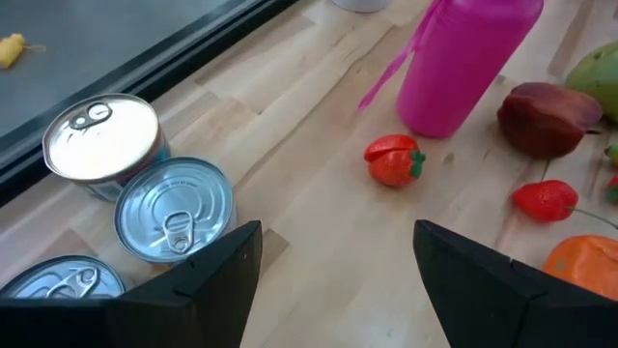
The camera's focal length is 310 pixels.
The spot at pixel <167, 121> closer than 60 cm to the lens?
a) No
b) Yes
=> b) Yes
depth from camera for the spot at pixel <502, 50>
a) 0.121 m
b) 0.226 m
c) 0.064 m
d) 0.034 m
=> b) 0.226 m
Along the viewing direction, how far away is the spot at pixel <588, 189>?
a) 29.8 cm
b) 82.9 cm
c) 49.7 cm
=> a) 29.8 cm
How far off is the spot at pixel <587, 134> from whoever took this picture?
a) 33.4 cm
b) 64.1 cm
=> a) 33.4 cm
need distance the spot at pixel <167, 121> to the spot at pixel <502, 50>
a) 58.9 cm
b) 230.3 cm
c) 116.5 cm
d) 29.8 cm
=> d) 29.8 cm
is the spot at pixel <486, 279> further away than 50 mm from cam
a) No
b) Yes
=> b) Yes
